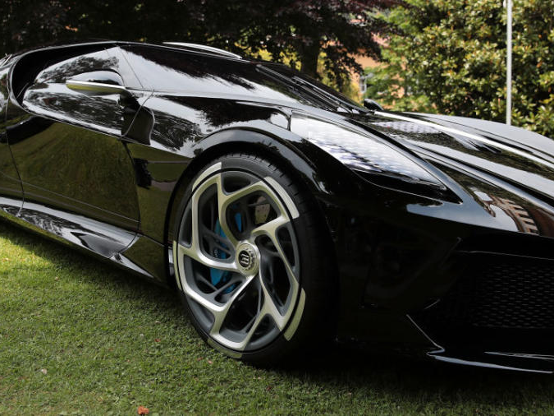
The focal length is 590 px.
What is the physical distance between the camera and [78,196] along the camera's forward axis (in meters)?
2.76

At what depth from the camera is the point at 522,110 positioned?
34.7ft

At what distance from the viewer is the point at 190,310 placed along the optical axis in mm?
2243

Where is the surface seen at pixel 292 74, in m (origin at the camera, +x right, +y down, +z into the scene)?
(0.08, -0.72, 3.20)

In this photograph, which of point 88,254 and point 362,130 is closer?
point 362,130

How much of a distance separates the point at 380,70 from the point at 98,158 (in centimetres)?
1277

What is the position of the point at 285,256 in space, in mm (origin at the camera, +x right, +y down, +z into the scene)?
(26, 157, 1916)

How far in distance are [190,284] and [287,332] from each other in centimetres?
51

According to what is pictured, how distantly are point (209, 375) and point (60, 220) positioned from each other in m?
1.28

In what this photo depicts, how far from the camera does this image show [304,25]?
8.83 m

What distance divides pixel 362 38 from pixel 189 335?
805cm

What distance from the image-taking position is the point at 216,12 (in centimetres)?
851

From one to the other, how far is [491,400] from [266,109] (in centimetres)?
123

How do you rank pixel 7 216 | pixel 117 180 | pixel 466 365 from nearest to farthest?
pixel 466 365 → pixel 117 180 → pixel 7 216

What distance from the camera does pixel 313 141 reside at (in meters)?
1.93

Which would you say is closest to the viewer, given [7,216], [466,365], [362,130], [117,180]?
[466,365]

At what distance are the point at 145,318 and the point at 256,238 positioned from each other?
73 centimetres

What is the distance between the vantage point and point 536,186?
2.01m

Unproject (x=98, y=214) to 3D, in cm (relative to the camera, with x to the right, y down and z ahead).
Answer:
(-80, 3, 266)

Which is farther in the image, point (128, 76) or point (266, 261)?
point (128, 76)

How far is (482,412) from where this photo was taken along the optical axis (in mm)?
1814

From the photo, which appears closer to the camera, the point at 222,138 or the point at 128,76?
the point at 222,138

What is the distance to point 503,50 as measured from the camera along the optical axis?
10.4 meters
